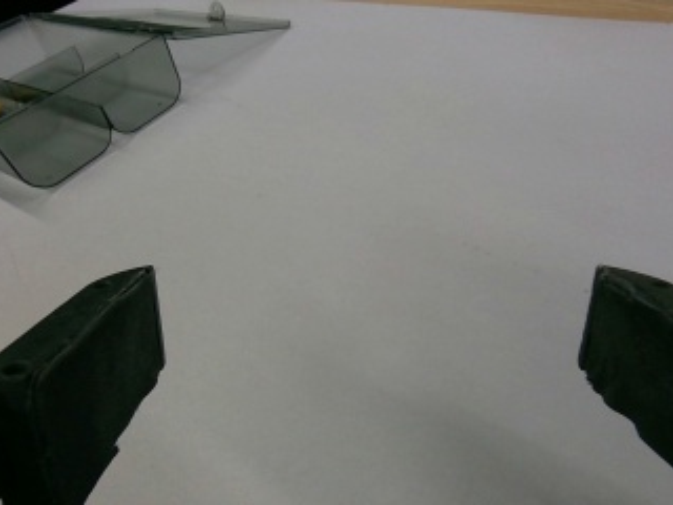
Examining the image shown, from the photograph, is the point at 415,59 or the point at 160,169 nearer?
the point at 160,169

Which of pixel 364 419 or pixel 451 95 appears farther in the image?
pixel 451 95

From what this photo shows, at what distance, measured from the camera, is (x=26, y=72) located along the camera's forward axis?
0.382 meters

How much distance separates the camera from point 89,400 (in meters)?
0.067

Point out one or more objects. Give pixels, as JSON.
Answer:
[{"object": "box", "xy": [43, 95]}]

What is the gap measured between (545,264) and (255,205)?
0.436 feet

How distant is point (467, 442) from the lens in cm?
13.4

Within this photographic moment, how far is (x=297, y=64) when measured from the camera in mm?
334

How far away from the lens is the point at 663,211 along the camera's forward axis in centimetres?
18.5

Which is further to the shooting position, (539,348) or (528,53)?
(528,53)

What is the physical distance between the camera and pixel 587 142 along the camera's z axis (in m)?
0.223

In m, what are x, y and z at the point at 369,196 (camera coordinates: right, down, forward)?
(0.015, -0.026, 0.217)

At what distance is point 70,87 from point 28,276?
0.110 metres

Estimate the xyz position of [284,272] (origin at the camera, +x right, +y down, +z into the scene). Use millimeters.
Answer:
(-22, 8, 191)

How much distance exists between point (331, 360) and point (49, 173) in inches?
8.13

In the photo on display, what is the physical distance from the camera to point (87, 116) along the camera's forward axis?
26.6 cm

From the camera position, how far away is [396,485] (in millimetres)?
129

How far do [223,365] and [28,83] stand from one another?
0.358 m
